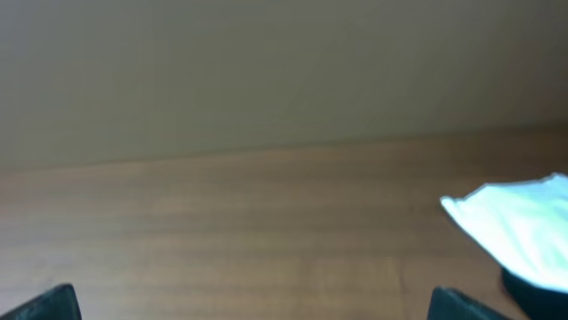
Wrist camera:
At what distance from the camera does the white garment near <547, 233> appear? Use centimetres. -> 40.4 cm
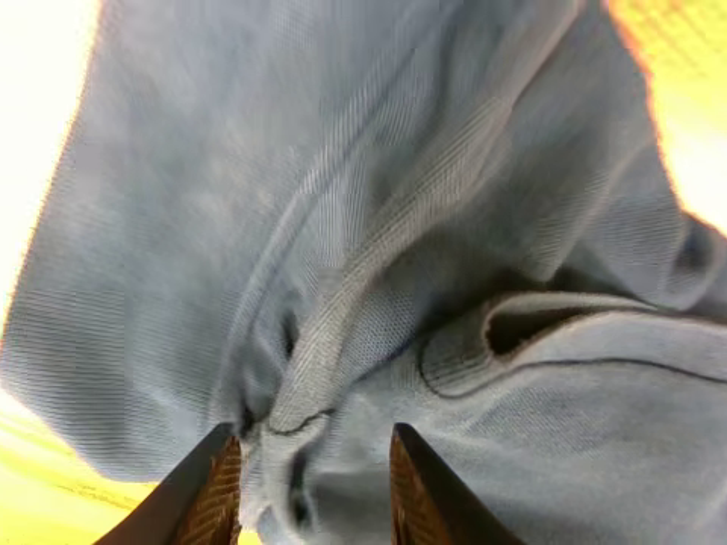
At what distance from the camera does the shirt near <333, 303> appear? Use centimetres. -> 15.5 cm
